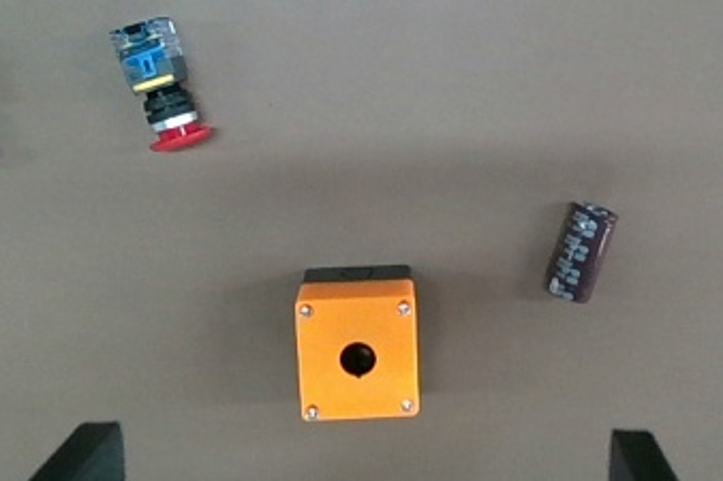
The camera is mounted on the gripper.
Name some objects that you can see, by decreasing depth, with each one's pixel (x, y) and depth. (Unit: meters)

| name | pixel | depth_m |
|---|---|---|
| black cylindrical capacitor | [576, 261] | 0.539 |
| orange box | [358, 358] | 0.508 |

